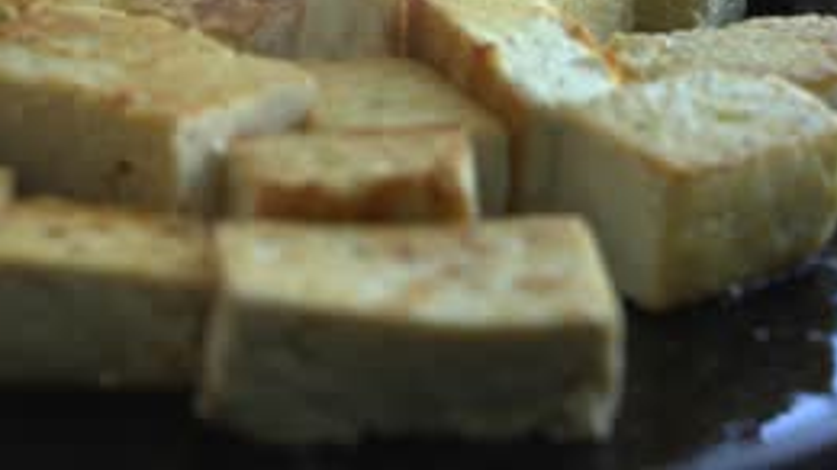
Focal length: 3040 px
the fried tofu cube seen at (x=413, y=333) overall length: 40mm
